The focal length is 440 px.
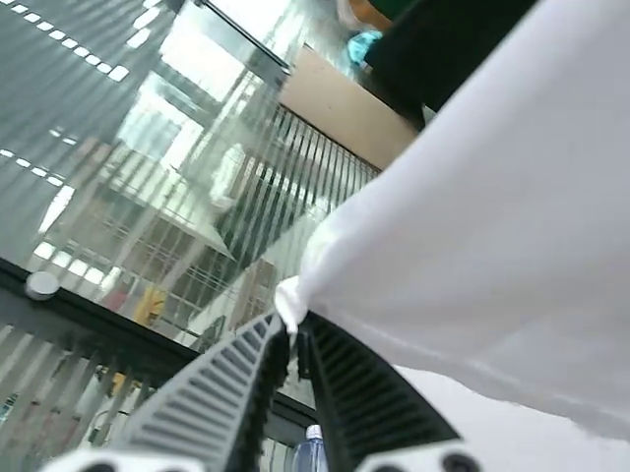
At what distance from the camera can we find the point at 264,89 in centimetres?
134.4

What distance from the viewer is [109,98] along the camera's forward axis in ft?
2.889

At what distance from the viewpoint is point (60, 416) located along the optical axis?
1.630 ft

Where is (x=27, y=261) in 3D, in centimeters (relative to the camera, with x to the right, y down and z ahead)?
(-37.4, 3.3, 57.8)

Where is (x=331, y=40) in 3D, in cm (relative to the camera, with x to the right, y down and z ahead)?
(6.8, -85.8, 196.3)

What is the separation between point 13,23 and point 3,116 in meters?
0.269

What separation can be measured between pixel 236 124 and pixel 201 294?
540mm

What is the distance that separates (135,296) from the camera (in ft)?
2.171

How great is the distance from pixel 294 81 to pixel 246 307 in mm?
901

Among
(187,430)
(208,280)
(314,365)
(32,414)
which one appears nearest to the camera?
(187,430)

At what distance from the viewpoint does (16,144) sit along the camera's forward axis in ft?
2.217

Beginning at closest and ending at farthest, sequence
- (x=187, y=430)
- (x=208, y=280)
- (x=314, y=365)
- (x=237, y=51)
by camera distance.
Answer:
(x=187, y=430) → (x=314, y=365) → (x=208, y=280) → (x=237, y=51)

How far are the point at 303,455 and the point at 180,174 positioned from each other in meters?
0.566

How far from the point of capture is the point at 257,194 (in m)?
1.005

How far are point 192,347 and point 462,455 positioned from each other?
64.3 centimetres

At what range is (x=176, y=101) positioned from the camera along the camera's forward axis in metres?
1.021

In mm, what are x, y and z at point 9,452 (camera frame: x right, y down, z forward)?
(-311, 220, 447)

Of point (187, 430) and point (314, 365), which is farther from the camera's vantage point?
point (314, 365)

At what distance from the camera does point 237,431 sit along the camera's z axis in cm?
8.5

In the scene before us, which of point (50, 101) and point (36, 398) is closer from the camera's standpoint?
point (36, 398)

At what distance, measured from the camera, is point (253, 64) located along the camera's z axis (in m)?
1.405

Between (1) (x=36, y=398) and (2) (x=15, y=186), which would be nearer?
(1) (x=36, y=398)

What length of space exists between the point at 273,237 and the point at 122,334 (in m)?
0.438
